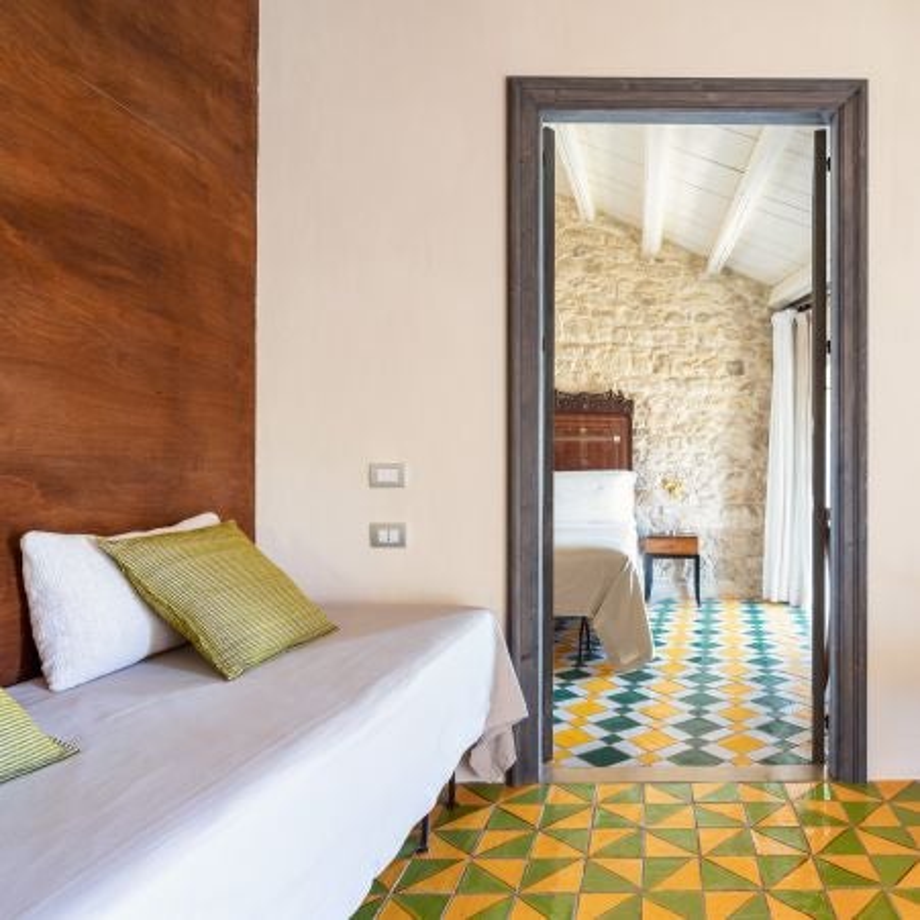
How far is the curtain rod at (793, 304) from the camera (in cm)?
665.6
